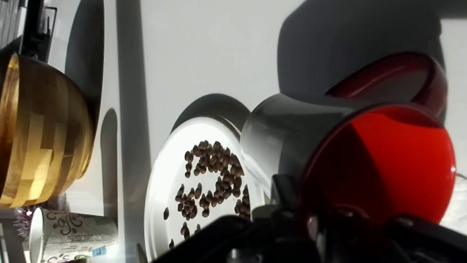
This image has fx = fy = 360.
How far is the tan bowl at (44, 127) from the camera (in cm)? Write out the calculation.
Physical span ≈ 26.0 cm
Edges: (32, 203), (55, 69)
Span in the image = sqrt((55 - 32)^2 + (203 - 69)^2) = 136 px
Distance = focal length * physical span / span in the image = 360 * 26.0 / 136 = 68.8 cm
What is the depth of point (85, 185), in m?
0.77
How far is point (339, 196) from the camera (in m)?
0.21
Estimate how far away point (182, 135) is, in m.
0.44
